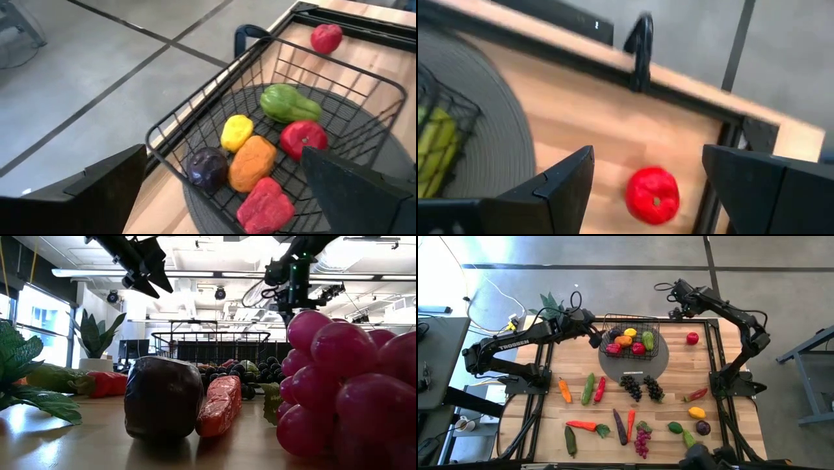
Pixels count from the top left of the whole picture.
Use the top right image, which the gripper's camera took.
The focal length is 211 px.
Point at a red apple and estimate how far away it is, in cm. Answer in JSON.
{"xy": [652, 194], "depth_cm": 23.1}
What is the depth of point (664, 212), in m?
0.228
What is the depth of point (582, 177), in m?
0.084
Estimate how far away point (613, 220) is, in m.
0.282
